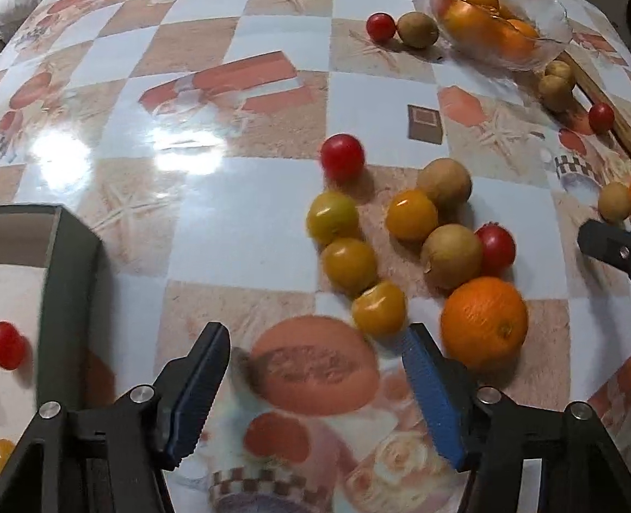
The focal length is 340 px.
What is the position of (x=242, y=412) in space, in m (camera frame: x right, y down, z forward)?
(-0.029, 0.063, 0.123)

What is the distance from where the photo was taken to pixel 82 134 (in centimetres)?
16.2

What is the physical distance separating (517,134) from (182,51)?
0.731ft

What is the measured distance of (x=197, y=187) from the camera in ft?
0.498

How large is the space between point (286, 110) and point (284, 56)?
0.047 metres

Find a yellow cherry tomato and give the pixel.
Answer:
[380, 309]

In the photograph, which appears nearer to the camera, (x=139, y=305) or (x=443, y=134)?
(x=139, y=305)

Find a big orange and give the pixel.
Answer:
[485, 323]

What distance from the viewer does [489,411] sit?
6.6 cm

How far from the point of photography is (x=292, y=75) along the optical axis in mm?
174

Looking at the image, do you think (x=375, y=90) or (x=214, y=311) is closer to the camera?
(x=214, y=311)

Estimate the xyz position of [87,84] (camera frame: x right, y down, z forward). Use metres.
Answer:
(-0.163, -0.121, 0.175)

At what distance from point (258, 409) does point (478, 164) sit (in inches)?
6.31

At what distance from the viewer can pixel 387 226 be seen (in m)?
0.139

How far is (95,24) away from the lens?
0.201m

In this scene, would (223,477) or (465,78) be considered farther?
(465,78)

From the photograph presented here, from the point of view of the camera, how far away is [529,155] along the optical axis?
164 mm

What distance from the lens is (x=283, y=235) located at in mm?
146

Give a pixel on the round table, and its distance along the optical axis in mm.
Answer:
[213,98], 169 mm

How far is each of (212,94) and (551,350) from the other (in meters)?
0.227
